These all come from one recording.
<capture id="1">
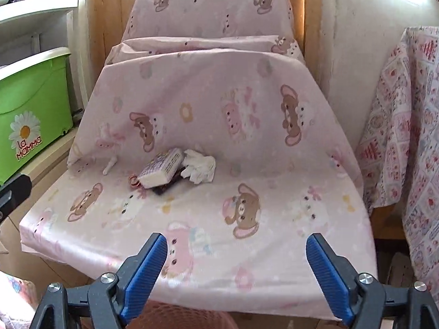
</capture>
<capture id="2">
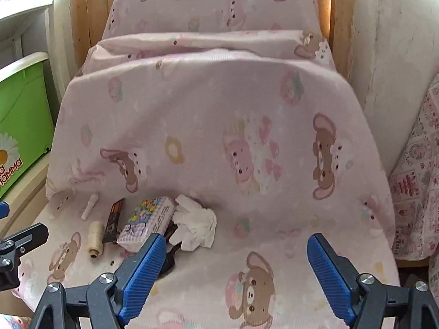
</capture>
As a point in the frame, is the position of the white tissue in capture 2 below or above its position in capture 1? below
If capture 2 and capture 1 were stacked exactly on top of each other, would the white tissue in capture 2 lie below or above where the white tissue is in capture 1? below
